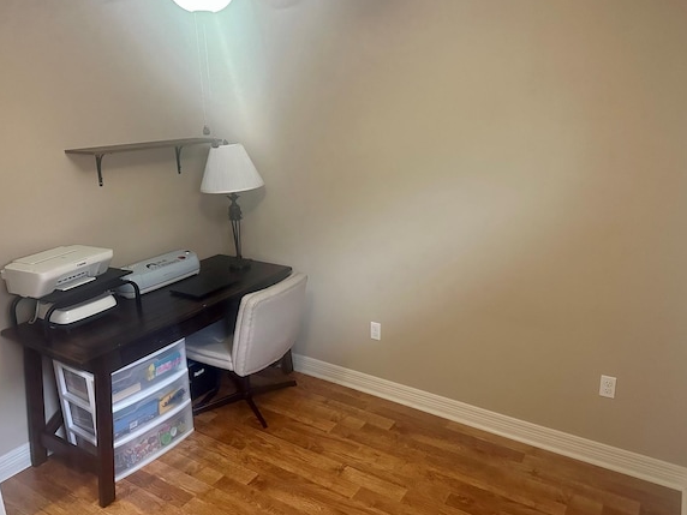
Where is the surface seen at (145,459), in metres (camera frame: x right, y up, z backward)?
(-0.89, -0.91, -2.45)

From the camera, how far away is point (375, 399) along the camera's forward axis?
2.95m

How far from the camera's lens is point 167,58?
2799mm

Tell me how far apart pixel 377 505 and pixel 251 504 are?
1.67ft

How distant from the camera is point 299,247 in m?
3.05

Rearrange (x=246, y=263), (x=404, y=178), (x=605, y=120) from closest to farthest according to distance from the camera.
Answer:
1. (x=605, y=120)
2. (x=404, y=178)
3. (x=246, y=263)

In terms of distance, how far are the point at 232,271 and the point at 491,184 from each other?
1430mm

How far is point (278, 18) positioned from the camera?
2.71 metres

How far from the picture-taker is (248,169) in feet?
9.09

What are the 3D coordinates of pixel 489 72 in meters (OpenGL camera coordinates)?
(0.61, 0.77, -2.25)

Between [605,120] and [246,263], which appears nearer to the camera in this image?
[605,120]

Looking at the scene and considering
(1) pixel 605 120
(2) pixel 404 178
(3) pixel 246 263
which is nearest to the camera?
(1) pixel 605 120

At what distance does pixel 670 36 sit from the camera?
189 centimetres

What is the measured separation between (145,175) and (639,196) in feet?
7.46

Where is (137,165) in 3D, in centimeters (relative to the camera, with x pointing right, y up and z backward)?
(-104, 47, -275)

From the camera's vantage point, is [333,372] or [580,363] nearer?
[580,363]

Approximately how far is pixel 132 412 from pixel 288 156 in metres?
1.48

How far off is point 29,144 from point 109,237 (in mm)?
563

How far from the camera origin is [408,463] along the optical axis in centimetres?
242

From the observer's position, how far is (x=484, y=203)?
239 cm

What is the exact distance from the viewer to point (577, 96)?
82.7 inches

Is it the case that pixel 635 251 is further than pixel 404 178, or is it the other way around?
pixel 404 178

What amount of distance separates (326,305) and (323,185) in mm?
683
